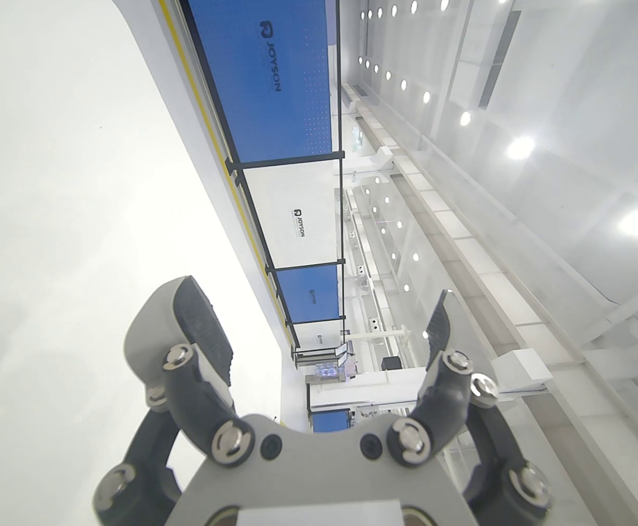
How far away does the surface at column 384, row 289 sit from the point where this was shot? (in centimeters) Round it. 646 cm
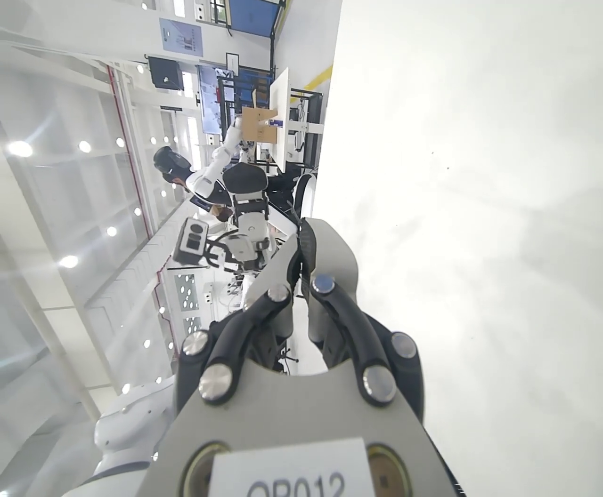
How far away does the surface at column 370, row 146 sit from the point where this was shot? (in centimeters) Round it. 33 cm
